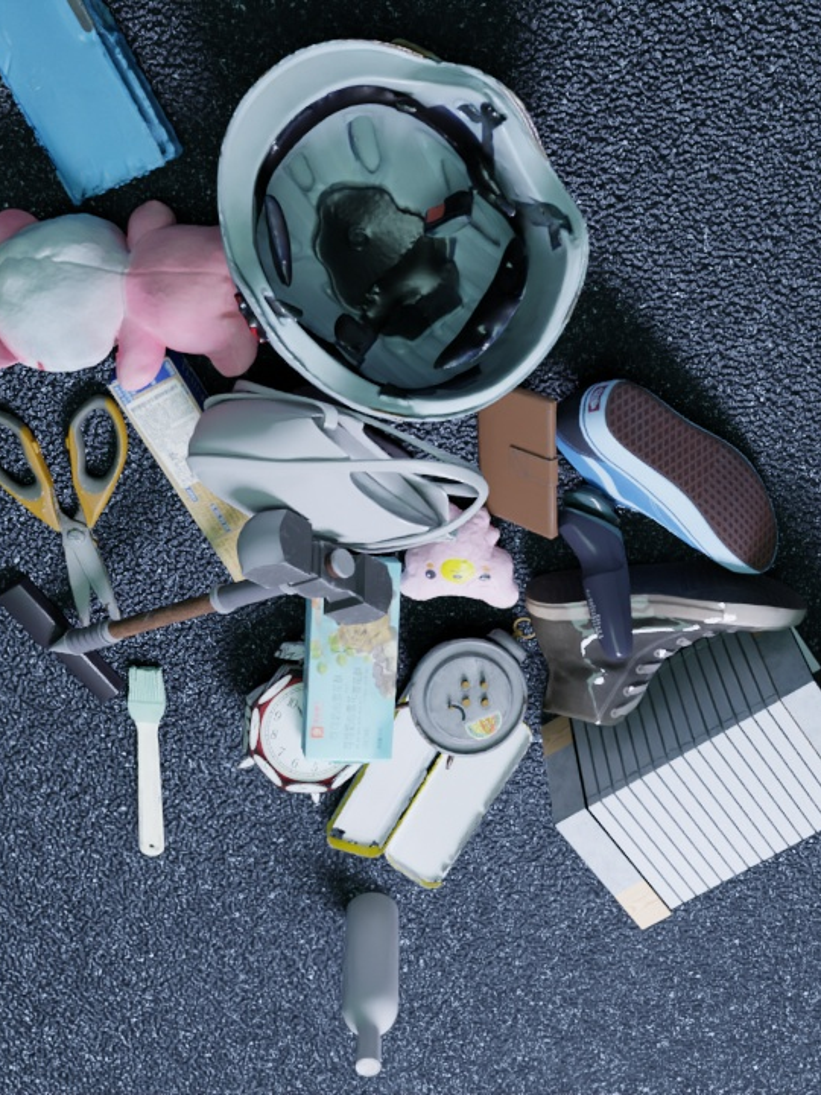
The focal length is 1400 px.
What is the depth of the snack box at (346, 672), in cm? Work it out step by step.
Edges: (371, 557), (365, 763)
Actual size across the view ≈ 17.4 cm
Size in pixels = √((371 - 365)² + (763 - 557)²) = 206 px
Distance from the camera = focal length · actual size / size in pixels = 1400 · 17.4 / 206 = 118.3 cm
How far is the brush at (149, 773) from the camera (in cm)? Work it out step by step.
Edges: (146, 665), (146, 855)
Actual size across the view ≈ 17.6 cm
Size in pixels = 855 - 665 = 190 px
Distance from the camera = focal length · actual size / size in pixels = 1400 · 17.6 / 190 = 129.7 cm
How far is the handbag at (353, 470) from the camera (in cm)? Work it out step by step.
Edges: (198, 418), (479, 510)
Actual size across the view ≈ 22.2 cm
Size in pixels = √((479 - 198)² + (510 - 418)²) = 296 px
Distance from the camera = focal length · actual size / size in pixels = 1400 · 22.2 / 296 = 105.0 cm
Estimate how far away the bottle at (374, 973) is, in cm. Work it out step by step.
Edges: (369, 892), (369, 1077)
Actual size across the view ≈ 17.3 cm
Size in pixels = 1077 - 892 = 185 px
Distance from the camera = focal length · actual size / size in pixels = 1400 · 17.3 / 185 = 130.9 cm
